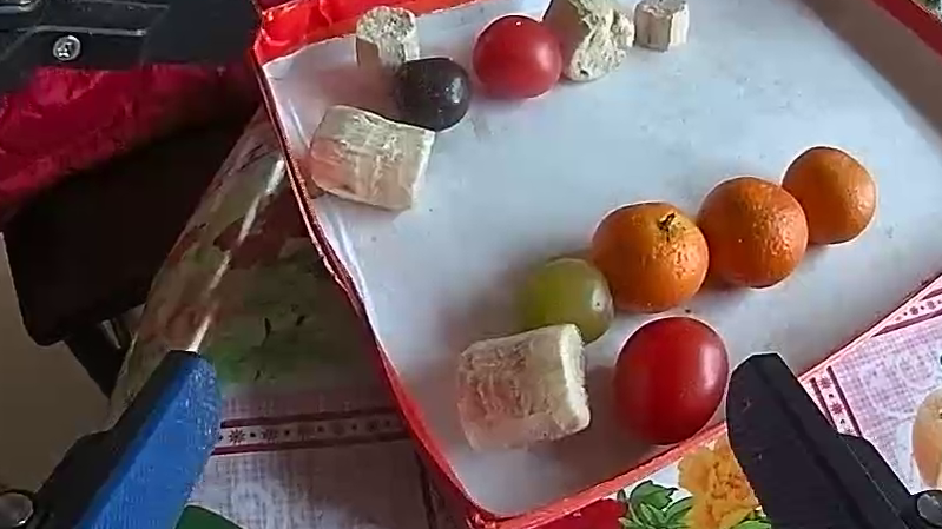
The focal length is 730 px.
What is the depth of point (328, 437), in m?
0.18
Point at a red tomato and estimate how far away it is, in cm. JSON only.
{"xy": [519, 55], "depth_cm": 26.1}
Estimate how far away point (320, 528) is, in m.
0.17
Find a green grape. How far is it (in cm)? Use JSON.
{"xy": [565, 289], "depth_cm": 19.5}
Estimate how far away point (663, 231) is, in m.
0.20
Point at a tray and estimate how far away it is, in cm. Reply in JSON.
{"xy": [807, 50], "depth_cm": 31.6}
